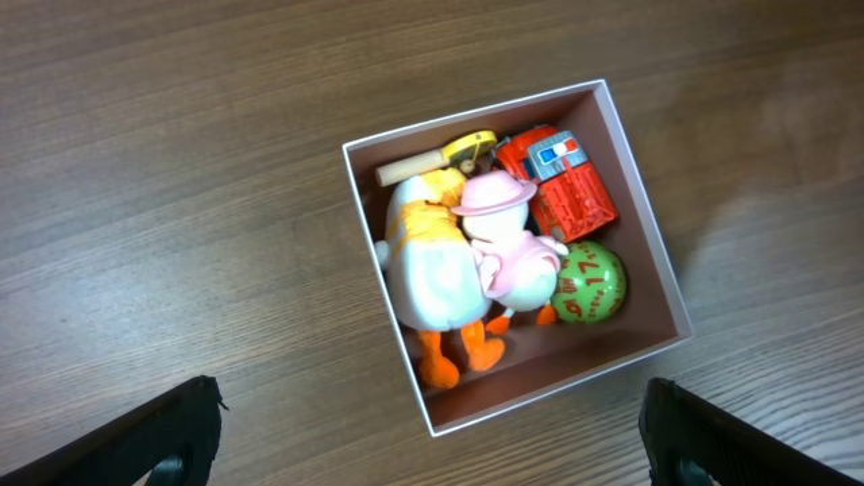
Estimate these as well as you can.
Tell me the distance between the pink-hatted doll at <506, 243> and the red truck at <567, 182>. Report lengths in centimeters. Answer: 6.3 centimeters
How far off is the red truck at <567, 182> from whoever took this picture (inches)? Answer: 12.5 inches.
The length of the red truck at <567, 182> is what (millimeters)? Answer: Around 94 millimeters long.
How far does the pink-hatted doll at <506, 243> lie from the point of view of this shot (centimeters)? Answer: Approximately 31.4 centimeters.
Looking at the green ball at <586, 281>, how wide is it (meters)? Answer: It measures about 0.050 meters.
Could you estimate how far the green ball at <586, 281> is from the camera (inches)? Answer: The green ball at <586, 281> sits about 12.5 inches away.
